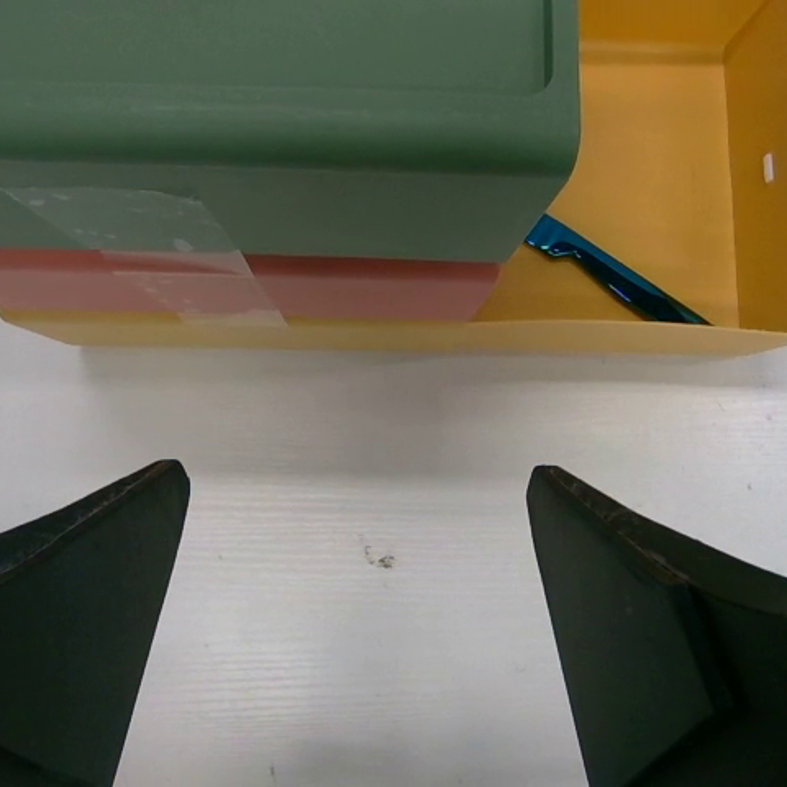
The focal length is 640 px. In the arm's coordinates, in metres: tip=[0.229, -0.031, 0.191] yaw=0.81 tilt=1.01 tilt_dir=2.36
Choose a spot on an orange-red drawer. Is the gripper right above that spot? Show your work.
Orange-red drawer: at (373, 287)
Where the gripper would land: (359, 483)
Offset right in the picture ≈ 0.004 m
Offset up in the picture ≈ 0.062 m
Picture right, in the arm's axes = (cos(yaw), sin(yaw)) = (cos(0.81), sin(0.81)) = (0.689, 0.724)
Picture up, in the arm's axes = (-sin(yaw), cos(yaw)) = (-0.724, 0.689)
Move = offset right × picture right + offset up × picture up = 0.004 × (0.689, 0.724) + 0.062 × (-0.724, 0.689) = (-0.042, 0.046) m
New position = tip + move = (0.229, -0.031) + (-0.042, 0.046) = (0.187, 0.015) m
Length of the move = √((-0.042)² + 0.046²) = 0.062 m
Lined up (within 0.02 m)? 0.062 ≥ 0.02, so no
